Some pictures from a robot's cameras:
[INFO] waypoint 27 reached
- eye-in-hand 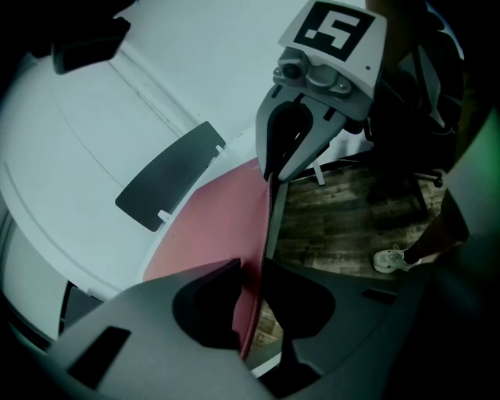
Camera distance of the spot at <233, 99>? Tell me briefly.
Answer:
It's about 70.9 centimeters away.
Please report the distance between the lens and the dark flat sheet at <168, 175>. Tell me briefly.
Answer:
Close to 53.4 centimeters.
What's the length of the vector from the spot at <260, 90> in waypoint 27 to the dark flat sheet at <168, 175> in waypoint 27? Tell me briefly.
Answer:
It comes to 82.0 centimeters.
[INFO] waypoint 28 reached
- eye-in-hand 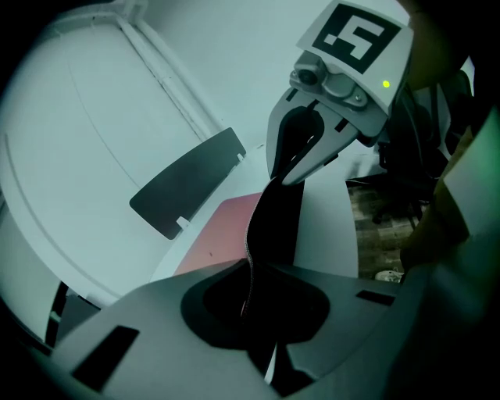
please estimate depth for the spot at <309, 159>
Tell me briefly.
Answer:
It's 10.7 centimeters away.
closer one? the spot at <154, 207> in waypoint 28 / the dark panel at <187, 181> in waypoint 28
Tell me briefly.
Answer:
Looks like the spot at <154, 207> in waypoint 28.
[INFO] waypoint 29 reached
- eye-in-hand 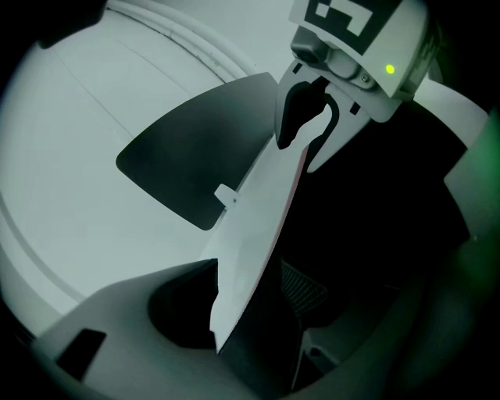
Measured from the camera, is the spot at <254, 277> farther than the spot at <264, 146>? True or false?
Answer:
False.
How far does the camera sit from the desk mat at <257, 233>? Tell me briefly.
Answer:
Its depth is about 17.6 centimeters.
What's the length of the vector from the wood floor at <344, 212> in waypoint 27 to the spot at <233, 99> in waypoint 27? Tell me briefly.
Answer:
Roughly 117.3 centimeters in a straight line.
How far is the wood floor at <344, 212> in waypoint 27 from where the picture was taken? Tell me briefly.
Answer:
The depth is 73.6 centimeters.
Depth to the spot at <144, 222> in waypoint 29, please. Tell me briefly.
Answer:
23.7 centimeters from the camera.
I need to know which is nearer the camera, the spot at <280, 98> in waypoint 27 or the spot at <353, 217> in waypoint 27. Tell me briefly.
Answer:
The spot at <280, 98> in waypoint 27, I think.
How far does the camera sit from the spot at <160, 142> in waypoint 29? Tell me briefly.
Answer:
I'd say 17.9 centimeters.
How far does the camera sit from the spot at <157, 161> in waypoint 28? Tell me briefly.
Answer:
51.6 centimeters.
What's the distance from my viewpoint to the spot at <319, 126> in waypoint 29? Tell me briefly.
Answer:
The depth is 25.1 centimeters.
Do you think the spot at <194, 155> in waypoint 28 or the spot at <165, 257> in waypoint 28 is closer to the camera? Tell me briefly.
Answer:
It's the spot at <165, 257> in waypoint 28.
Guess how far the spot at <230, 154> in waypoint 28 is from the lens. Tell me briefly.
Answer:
Around 76.6 centimeters.
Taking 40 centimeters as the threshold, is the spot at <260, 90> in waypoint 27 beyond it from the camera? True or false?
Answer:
True.
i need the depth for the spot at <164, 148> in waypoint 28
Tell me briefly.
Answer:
I'd estimate 55.0 centimeters.
